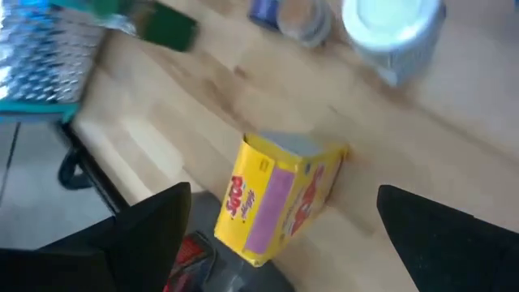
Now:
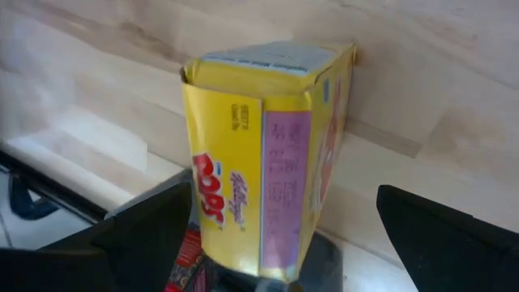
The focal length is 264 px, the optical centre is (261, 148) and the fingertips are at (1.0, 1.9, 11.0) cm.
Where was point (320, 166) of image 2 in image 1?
[296, 208]
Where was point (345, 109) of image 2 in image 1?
[327, 188]
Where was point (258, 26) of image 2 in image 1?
[292, 115]
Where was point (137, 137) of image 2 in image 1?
[180, 155]
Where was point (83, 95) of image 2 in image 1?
[155, 113]
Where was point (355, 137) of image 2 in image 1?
[331, 208]
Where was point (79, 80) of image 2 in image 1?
[157, 102]
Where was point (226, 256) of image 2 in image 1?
[229, 237]
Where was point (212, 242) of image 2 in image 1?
[225, 226]
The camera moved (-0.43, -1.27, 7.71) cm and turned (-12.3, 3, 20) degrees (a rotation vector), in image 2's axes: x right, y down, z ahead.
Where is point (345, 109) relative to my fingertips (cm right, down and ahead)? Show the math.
In image 1: (327, 188)
Lens distortion: small
Corrected for the turn = (327, 188) rotated by (12.3, -3, -20) degrees = (312, 110)
Disparity in x = 312 - 345 = -33 px
Pixels from centre = 312 - 261 = 51 px
Depth = (focal length * move right - pixels from centre * move ahead) / disparity = (264 * (-0.43) - 51 * 7.71) / (-33) = (-113.52 - 393.21) / (-33) = -506.73 / (-33) = 15.4 cm
Right of the camera = (x - centre x) * depth / focal length = (345 - 261) * 15.4 / 264 = 4.9 cm
Down from the camera = (y - centre y) * depth / focal length = (109 - 148) * 15.4 / 264 = -2.3 cm
From the fingertips = (right, down, depth) - fingertips = (4.9, -2.3, 15.4) - (1.0, 1.9, 11.0) = (3.9, -4.2, 4.4) cm
If I closed now, would that point be between the fingertips? no
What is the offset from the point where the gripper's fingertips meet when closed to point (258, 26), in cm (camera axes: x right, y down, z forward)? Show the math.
In image 1: (292, 115)
Lens distortion: small
Corrected for the turn = (292, 115) rotated by (12.3, -3, -20) degrees = (256, 49)
Disparity in y = 49 - 26 = 23 px
Pixels from centre = 49 - 148 = -99 px
Depth = (focal length * move down - pixels from centre * move ahead) / disparity = (264 * (-1.27) - (-99) * 7.71) / 23 = (-335.28 - (-763.29)) / 23 = 428.01 / 23 = 18.6 cm
Right of the camera = (x - centre x) * depth / focal length = (258 - 261) * 18.6 / 264 = -0.2 cm
Down from the camera = (y - centre y) * depth / focal length = (26 - 148) * 18.6 / 264 = -8.6 cm
From the fingertips = (right, down, depth) - fingertips = (-0.2, -8.6, 18.6) - (1.0, 1.9, 11.0) = (-1.2, -10.5, 7.6) cm
If I closed now, would that point be between the fingertips? no
